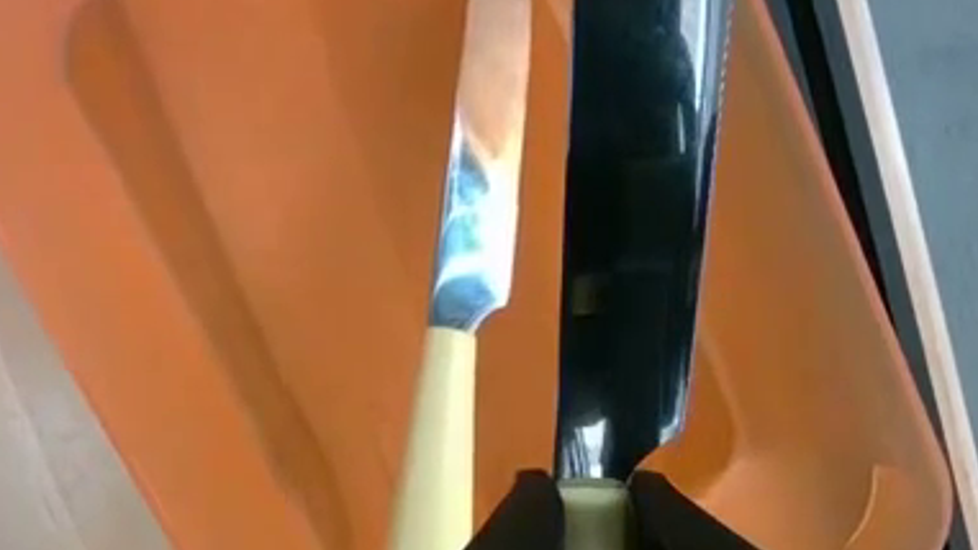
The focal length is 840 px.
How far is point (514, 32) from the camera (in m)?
0.18
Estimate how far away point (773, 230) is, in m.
0.17
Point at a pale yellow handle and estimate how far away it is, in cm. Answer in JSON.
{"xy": [432, 530], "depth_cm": 14.4}
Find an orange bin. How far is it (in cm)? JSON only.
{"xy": [175, 75], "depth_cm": 18.5}
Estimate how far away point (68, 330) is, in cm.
18.3
